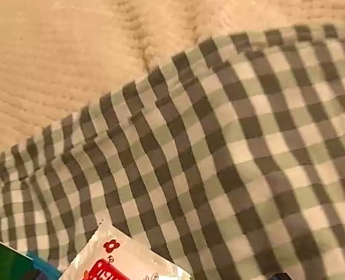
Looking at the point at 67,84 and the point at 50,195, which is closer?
the point at 50,195

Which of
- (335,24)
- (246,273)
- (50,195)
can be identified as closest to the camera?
(246,273)

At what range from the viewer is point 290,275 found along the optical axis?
101 millimetres

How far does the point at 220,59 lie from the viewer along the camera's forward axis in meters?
0.148

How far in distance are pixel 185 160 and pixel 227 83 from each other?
0.145 ft

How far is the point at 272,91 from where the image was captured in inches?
5.27

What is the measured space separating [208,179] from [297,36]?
0.093m

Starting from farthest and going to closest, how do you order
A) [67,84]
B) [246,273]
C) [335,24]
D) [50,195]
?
[67,84] → [50,195] → [335,24] → [246,273]

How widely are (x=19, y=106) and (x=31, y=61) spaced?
4.8 cm

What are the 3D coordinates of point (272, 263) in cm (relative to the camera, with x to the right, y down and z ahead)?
(4.2, 5.0, 10.6)

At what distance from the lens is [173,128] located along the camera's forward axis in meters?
0.153

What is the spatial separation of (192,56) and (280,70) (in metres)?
0.051

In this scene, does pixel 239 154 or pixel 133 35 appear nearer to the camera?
pixel 239 154

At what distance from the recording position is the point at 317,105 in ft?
0.425

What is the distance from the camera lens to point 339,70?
133 millimetres

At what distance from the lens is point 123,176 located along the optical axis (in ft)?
0.544

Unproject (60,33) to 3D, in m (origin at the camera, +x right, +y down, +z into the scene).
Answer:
(-0.103, -0.105, 0.247)

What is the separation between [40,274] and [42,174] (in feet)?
0.362

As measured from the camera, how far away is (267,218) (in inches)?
4.47

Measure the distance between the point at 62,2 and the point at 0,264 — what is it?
0.256 meters

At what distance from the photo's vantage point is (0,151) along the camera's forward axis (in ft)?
0.718

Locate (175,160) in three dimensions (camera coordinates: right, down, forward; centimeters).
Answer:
(0.1, 1.1, 14.9)

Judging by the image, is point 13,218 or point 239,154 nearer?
point 239,154
